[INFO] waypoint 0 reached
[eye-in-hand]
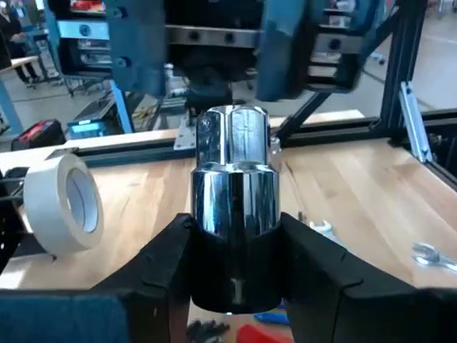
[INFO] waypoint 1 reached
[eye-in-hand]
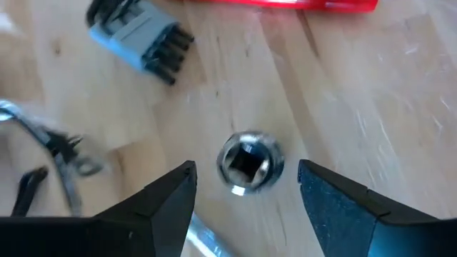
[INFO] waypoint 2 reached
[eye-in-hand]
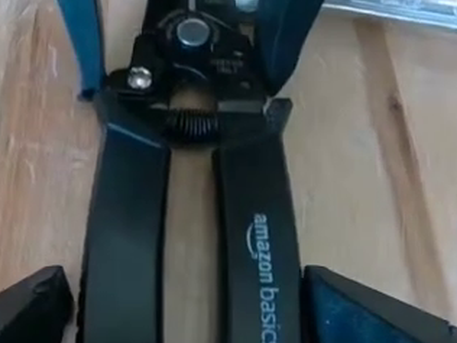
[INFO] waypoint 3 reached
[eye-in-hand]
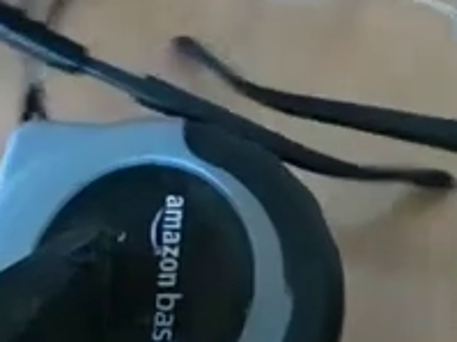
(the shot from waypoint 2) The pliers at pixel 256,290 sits 3.9 in from the camera.
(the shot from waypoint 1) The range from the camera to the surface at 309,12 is 5.5 in.
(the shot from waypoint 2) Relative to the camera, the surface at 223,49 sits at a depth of 5.1 in.
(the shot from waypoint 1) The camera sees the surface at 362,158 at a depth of 5.0 in.
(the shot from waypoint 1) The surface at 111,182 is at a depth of 6.4 in.
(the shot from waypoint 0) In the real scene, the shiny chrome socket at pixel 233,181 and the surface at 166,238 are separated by 0.9 in, point to point.
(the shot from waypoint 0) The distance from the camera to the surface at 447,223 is 16.2 in.
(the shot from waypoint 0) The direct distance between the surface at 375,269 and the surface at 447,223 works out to 16.8 in.
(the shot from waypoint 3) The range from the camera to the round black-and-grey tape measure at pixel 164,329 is 3.6 in.
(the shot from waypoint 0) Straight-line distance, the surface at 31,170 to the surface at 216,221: 12.4 in.
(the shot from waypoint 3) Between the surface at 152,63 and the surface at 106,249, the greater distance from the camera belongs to the surface at 152,63.
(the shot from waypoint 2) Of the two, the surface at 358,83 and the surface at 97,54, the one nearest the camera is the surface at 97,54.
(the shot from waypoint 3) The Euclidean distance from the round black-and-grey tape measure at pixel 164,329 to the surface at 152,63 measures 2.4 in.
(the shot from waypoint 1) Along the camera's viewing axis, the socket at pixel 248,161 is 3.4 in out.
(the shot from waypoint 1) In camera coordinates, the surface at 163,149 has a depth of 6.1 in.
